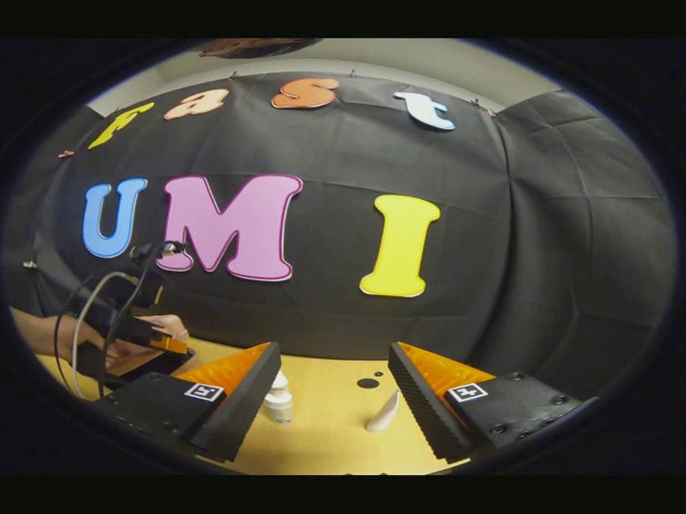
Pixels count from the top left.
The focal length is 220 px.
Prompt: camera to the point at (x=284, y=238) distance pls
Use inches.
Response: 17.9 inches.

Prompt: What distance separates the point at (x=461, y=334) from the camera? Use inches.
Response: 22.2 inches.

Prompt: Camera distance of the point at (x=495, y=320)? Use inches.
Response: 21.5 inches.

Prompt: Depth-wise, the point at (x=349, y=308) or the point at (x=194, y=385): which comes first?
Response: The point at (x=194, y=385).

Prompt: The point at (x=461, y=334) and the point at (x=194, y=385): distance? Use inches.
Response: 27.8 inches.

